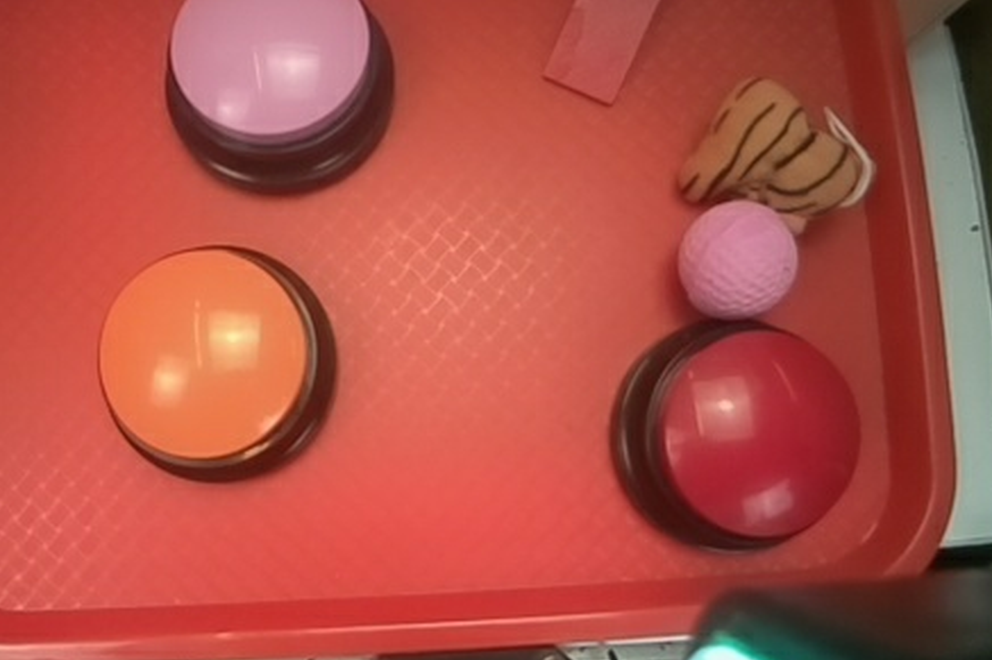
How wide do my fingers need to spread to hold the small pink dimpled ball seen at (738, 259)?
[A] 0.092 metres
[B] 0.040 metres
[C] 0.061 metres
B

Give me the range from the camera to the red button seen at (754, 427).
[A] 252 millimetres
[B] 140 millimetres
A

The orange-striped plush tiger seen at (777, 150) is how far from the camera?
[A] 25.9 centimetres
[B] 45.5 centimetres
A

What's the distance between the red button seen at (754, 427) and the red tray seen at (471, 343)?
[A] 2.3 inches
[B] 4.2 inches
B

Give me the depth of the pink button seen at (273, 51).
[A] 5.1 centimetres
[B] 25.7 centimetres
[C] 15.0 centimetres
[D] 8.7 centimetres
B

